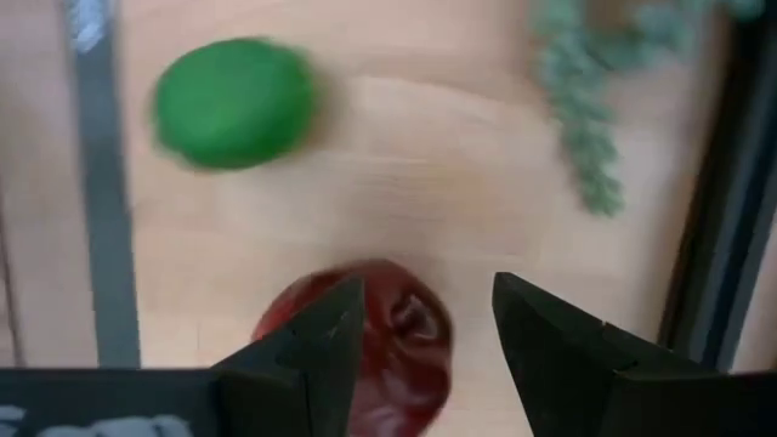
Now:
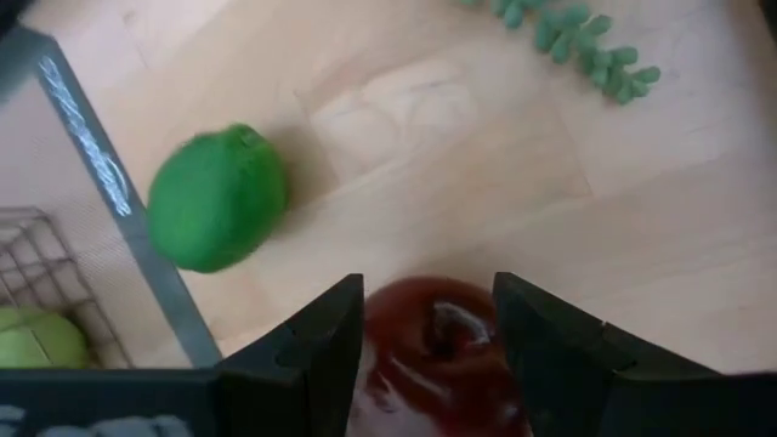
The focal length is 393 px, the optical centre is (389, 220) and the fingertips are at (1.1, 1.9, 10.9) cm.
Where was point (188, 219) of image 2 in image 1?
[219, 116]
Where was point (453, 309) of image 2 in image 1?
[420, 306]
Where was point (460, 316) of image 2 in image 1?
[423, 314]
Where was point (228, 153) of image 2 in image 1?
[283, 76]
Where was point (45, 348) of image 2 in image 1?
out of view
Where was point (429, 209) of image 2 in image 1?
[414, 210]
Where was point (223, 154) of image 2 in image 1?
[277, 75]
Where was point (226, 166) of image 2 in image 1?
[277, 88]
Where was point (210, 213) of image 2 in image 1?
[239, 120]
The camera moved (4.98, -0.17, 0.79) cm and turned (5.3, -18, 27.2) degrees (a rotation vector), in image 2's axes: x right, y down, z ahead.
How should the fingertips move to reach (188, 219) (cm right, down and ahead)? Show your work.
Same point in image 1: (219, 116)
Lens distortion: small
Corrected for the turn = (219, 116) rotated by (-5.3, 18, -27.2) degrees = (332, 213)
Disparity in x = 332 - 188 = 144 px
Pixels from centre = 332 - 389 = -57 px
Depth = (focal length * move right - pixels from centre * move ahead) / disparity = (393 * 4.98 - (-57) * 0.79) / 144 = (1957.14 - (-45.03)) / 144 = 2002.17 / 144 = 13.9 cm
Right of the camera = (x - centre x) * depth / focal length = (188 - 389) * 13.9 / 393 = -7.1 cm
Down from the camera = (y - centre y) * depth / focal length = (219 - 220) * 13.9 / 393 = 0.0 cm
Offset = (right, down, depth) - fingertips = (-7.1, 0.0, 13.9) - (1.1, 1.9, 10.9) = (-8.2, -1.9, 3.0) cm
If I closed now, would that point be between the fingertips? no
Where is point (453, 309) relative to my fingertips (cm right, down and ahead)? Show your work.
Same point in image 1: (420, 306)
Lens distortion: small
Corrected for the turn = (420, 306) rotated by (-5.3, 18, -27.2) degrees = (601, 296)
Disparity in x = 601 - 453 = 148 px
Pixels from centre = 601 - 389 = 212 px
Depth = (focal length * move right - pixels from centre * move ahead) / disparity = (393 * 4.98 - 212 * 0.79) / 148 = (1957.14 - 167.48) / 148 = 1789.66 / 148 = 12.1 cm
Right of the camera = (x - centre x) * depth / focal length = (453 - 389) * 12.1 / 393 = 2.0 cm
Down from the camera = (y - centre y) * depth / focal length = (309 - 220) * 12.1 / 393 = 2.7 cm
Offset = (right, down, depth) - fingertips = (2.0, 2.7, 12.1) - (1.1, 1.9, 10.9) = (0.9, 0.8, 1.2) cm
If I closed now, would that point be between the fingertips? maybe
